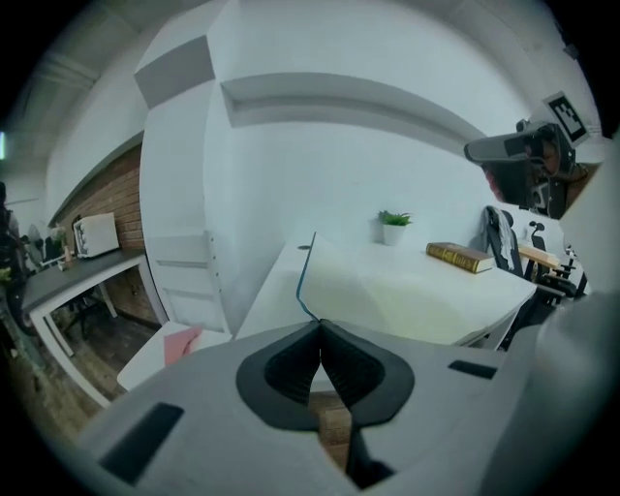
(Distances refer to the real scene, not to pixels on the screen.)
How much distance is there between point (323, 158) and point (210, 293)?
2.361 feet

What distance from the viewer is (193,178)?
1.304 feet

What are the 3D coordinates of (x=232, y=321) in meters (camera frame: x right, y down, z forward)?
(-0.355, 0.322, 0.556)

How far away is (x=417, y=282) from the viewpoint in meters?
0.309

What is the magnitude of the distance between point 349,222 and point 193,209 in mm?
640

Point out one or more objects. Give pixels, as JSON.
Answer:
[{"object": "cover", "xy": [305, 275]}]

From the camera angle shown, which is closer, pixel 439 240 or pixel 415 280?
pixel 415 280

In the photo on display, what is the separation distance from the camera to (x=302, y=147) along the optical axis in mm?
566

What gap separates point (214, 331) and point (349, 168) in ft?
3.054

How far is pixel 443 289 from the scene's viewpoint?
265 mm

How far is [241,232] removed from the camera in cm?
64.1

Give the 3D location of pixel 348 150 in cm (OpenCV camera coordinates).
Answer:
(15.5, -44.0, 58.1)

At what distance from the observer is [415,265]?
40.4 centimetres

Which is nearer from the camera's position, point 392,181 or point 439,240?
point 392,181

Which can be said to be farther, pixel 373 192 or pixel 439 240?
pixel 439 240

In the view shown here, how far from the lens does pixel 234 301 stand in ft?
1.987

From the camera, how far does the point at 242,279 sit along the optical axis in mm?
698

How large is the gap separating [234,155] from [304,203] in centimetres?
39.3
